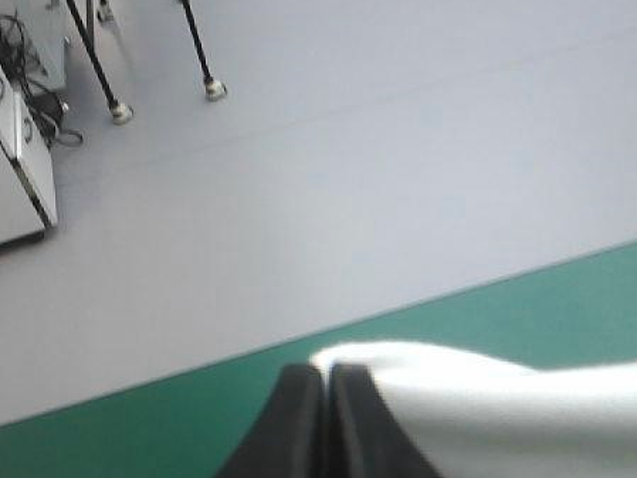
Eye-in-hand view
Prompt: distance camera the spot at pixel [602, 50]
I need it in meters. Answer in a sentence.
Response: The image puts the spot at pixel [602, 50] at a depth of 1.97 m.

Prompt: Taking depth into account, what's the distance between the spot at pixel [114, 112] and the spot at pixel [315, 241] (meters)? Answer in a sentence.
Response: The segment joining the spot at pixel [114, 112] and the spot at pixel [315, 241] has a length of 0.91 m.

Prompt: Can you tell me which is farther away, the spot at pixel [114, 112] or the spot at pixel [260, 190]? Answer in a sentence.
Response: Of the two, the spot at pixel [114, 112] and the spot at pixel [260, 190], the farther is the spot at pixel [114, 112].

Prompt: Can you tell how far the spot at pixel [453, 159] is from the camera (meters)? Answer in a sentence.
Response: The camera sees the spot at pixel [453, 159] at a depth of 1.73 m.

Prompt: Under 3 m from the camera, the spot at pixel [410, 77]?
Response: Yes

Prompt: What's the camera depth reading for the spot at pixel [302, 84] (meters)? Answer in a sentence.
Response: From the viewpoint of this photo, the spot at pixel [302, 84] is 2.13 m away.

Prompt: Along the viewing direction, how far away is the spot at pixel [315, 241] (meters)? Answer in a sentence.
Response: Relative to the camera, the spot at pixel [315, 241] sits at a depth of 1.61 m.

